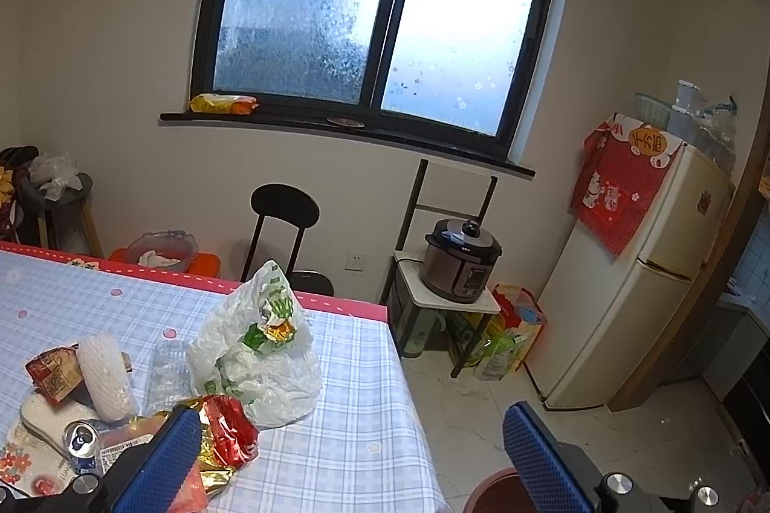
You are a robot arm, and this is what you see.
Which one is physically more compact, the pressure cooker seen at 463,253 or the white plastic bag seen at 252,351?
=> The white plastic bag.
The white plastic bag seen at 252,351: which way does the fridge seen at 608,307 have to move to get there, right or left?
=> Left.
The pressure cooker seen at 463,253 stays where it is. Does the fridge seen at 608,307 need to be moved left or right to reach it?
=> Left.
